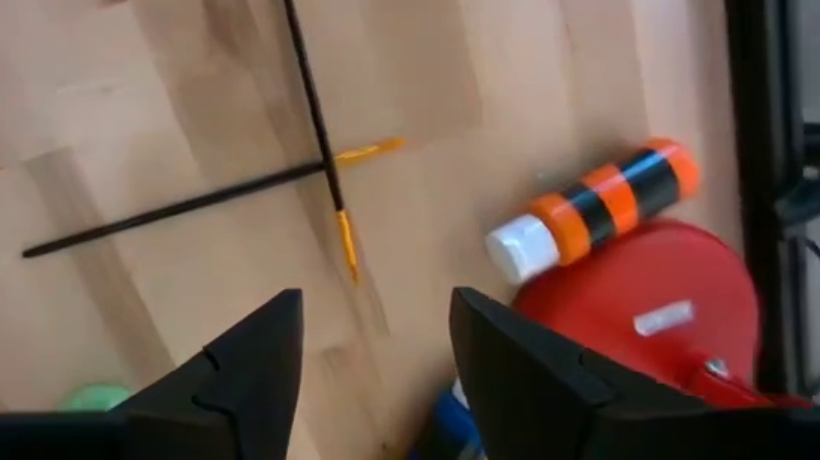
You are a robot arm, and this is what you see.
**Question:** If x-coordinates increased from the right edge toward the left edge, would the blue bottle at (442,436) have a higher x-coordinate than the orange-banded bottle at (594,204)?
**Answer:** yes

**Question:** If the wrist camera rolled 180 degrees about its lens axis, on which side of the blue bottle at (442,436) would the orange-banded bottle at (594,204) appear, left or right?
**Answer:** left

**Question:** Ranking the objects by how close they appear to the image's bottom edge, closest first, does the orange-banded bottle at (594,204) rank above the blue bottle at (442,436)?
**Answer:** no

